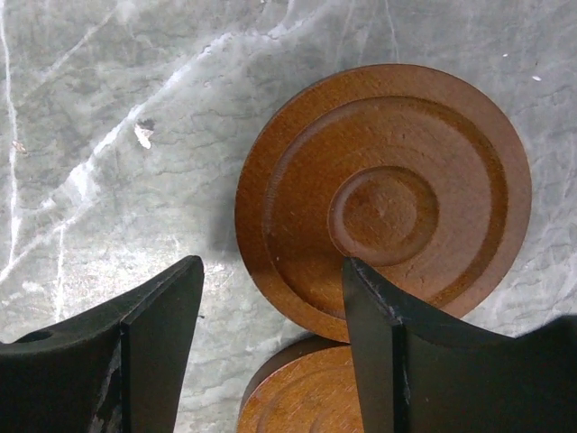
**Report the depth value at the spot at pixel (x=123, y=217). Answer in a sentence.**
From the lens, the spot at pixel (x=123, y=217) is about 15.7 centimetres away.

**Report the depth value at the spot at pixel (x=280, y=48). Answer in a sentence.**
From the lens, the spot at pixel (x=280, y=48) is about 13.6 centimetres away.

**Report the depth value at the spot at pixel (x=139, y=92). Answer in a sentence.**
From the lens, the spot at pixel (x=139, y=92) is about 14.1 centimetres away.

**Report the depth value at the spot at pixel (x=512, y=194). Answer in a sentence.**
From the lens, the spot at pixel (x=512, y=194) is about 14.2 centimetres away.

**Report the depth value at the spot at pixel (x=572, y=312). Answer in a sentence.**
From the lens, the spot at pixel (x=572, y=312) is about 17.6 centimetres away.

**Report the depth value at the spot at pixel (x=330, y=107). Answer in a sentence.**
From the lens, the spot at pixel (x=330, y=107) is about 13.2 centimetres away.

